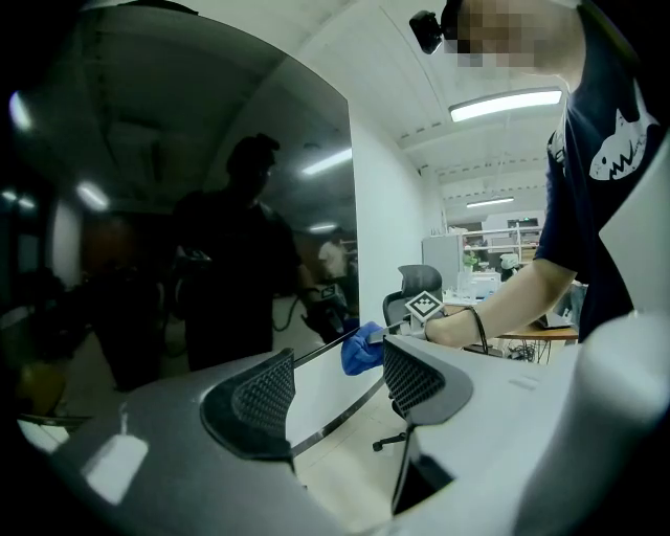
What's the z-distance of the cloth @ 360,352 from the camera (metres)? -> The camera is separated from the cloth @ 360,352 by 0.32 meters.
Pixel 482,259 is how far from the camera (metres)? -> The distance from the camera to pixel 482,259 is 3.26 meters.
So how much further back is pixel 437,237 than pixel 395,300, then (metres)? -> How much farther pixel 437,237 is than pixel 395,300 from the camera: 1.24 meters.
Answer this for the image: pixel 456,266 closer to the camera than pixel 466,169? (Y/N) -> Y.
pixel 406,182 or pixel 285,125 nearer to camera -> Looking at pixel 406,182 and pixel 285,125, what sits nearer the lens is pixel 285,125.
How far are pixel 466,169 and the cloth @ 360,352 from each other (metres)? -> distance from pixel 466,169 to the cloth @ 360,352 is roughly 3.68 meters
Report the point-to-point distance between pixel 285,125 and pixel 437,237. Measure in metres. -> Between pixel 285,125 and pixel 437,237, the distance is 2.29 meters.
